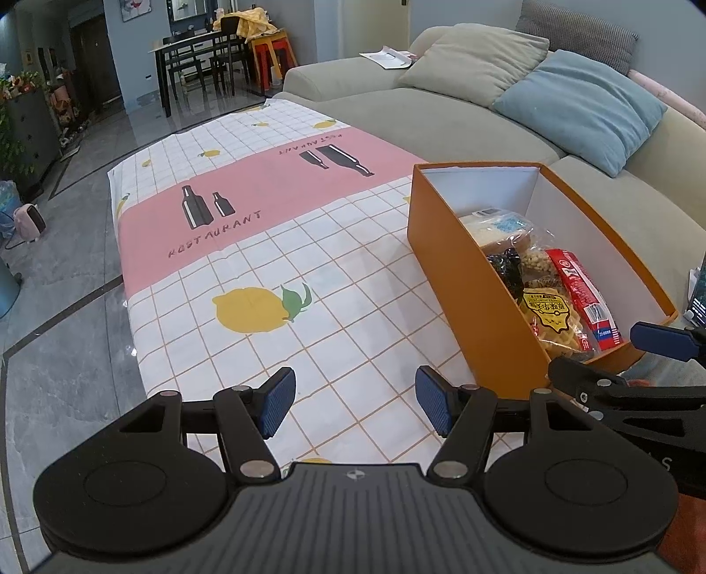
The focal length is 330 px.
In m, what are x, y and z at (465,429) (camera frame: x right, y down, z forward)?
(0.027, 0.034, 0.074)

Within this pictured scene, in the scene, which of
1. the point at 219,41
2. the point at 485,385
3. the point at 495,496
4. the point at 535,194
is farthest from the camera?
the point at 219,41

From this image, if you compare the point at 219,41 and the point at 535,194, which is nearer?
the point at 535,194

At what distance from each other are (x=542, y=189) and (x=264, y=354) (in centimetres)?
43.6

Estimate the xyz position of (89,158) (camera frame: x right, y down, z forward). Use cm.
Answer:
(-228.5, -116.0, 196.8)

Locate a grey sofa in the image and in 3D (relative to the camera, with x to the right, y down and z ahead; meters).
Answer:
(441,119), at (0.233, -0.464, 0.774)

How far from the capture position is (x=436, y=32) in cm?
105.8

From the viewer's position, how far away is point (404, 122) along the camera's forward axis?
0.765 metres

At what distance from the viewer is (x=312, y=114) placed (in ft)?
2.721

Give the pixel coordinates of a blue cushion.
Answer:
(583, 106)

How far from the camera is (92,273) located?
1.005 meters

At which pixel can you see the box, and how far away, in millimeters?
(463, 283), 304 millimeters

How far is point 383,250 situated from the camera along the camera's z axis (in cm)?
43.5

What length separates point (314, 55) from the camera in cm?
210.7

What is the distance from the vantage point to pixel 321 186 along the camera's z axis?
552mm

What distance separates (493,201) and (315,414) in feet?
1.218

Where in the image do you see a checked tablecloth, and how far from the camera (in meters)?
[265, 247], 0.445 meters

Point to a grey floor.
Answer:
[58,353]

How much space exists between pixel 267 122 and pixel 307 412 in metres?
0.807

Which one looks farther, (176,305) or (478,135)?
(478,135)

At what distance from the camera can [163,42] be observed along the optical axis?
8.404 ft

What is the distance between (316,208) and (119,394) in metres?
0.728
